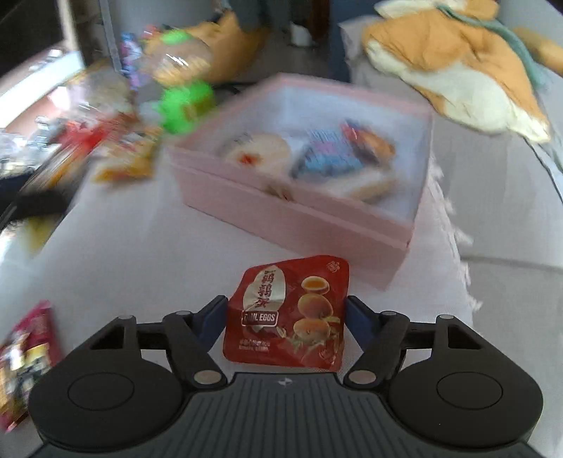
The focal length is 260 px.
- Do you think the pink box located at [316, 218] or the spot at pixel [177, 430] is closer to the camera? Reply in plain English.
- Checking the pink box located at [316, 218] against the spot at pixel [177, 430], the one with less depth is the spot at pixel [177, 430].
- distance camera the spot at pixel [270, 113]
Reply in plain English.
- From the viewpoint of this photo, the spot at pixel [270, 113] is 30.1 cm away.
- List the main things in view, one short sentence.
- A black gripper, a red packet with egg pictures, a pink box with items inside, a container with a green base, other snack packets, and yellow and white fabric in the background.
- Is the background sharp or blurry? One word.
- Blurry
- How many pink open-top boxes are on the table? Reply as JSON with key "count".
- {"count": 1}
- 10 cm — is the spot at pixel [108, 147] closer than that to the camera?
- no
